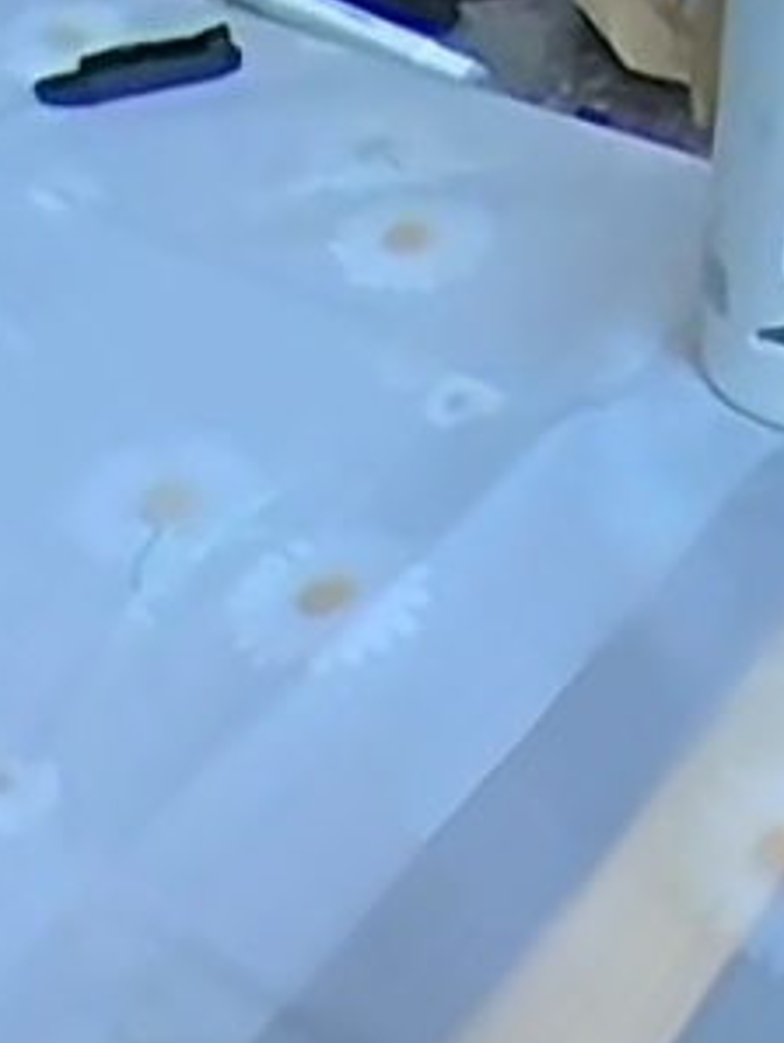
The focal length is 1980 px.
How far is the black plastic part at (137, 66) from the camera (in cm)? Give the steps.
Edges: (34, 90), (240, 47)
Real size ≈ 6.8 cm
Size in the image = √((240 - 34)² + (90 - 47)²) = 210 px
Depth = focal length · real size / size in the image = 1980 · 6.8 / 210 = 64.1 cm
